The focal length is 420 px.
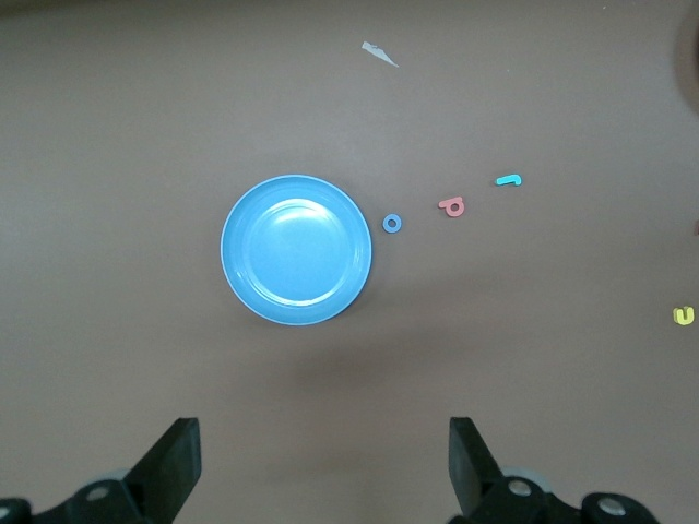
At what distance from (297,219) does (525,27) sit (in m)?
0.387

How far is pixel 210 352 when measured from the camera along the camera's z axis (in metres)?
0.595

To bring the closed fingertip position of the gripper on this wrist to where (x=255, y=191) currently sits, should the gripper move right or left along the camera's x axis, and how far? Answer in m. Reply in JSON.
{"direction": "left", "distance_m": 0.116}

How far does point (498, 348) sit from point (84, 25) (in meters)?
0.699

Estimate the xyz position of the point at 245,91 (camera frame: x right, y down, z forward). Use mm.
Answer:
(-141, -230, 551)

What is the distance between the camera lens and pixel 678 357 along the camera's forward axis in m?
0.601

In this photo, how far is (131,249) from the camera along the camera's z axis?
0.576m

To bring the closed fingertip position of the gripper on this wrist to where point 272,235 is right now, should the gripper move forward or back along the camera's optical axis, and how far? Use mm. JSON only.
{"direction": "forward", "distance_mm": 405}

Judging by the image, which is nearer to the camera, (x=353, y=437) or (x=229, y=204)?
(x=229, y=204)

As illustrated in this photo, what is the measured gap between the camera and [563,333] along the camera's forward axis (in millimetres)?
595

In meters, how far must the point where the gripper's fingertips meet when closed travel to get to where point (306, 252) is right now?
0.420

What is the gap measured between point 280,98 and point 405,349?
380 mm

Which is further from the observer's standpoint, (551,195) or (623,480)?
(623,480)

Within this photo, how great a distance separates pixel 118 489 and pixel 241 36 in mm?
569

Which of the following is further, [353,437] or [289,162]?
[353,437]

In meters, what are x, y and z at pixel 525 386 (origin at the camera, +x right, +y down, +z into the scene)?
(0.248, 0.172, 0.604)

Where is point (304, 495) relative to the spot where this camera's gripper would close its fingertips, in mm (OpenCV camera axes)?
(-62, 276, 458)

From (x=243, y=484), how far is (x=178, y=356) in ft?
0.698

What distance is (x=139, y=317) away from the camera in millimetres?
588

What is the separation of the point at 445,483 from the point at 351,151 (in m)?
0.496

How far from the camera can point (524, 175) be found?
567mm

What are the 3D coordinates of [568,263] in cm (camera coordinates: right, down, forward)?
(29.8, -0.4, 58.3)

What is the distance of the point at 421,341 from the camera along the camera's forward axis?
59.5 cm

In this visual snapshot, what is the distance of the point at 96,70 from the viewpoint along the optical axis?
21.54 inches

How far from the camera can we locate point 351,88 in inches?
21.73
